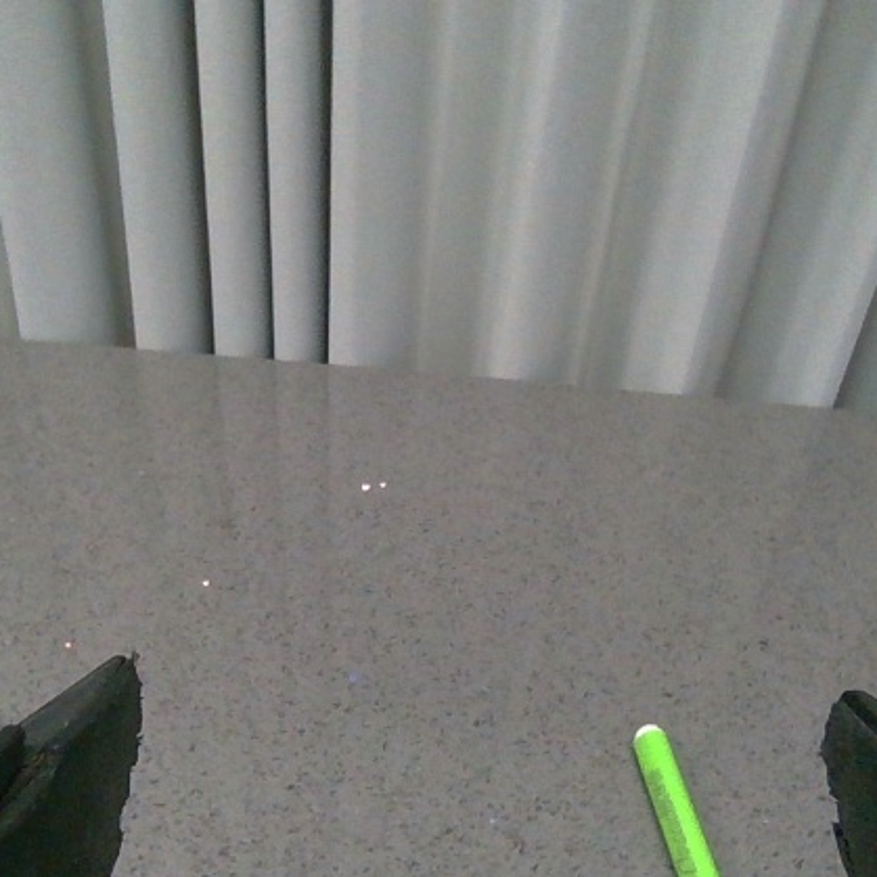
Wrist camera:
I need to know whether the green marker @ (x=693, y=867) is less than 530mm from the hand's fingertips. yes
